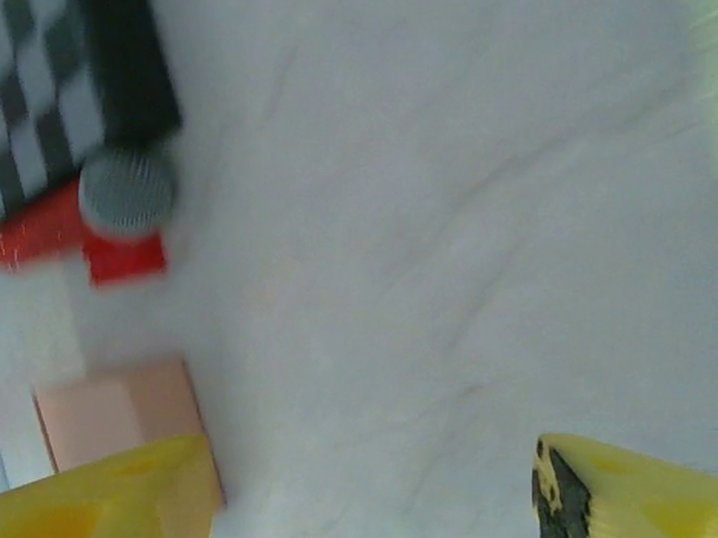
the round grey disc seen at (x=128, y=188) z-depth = 33.3 cm
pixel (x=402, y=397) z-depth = 28.5 cm
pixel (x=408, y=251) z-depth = 26.5 cm
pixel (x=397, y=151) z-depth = 25.8 cm
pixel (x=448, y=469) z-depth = 27.6 cm
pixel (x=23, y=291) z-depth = 54.4 cm
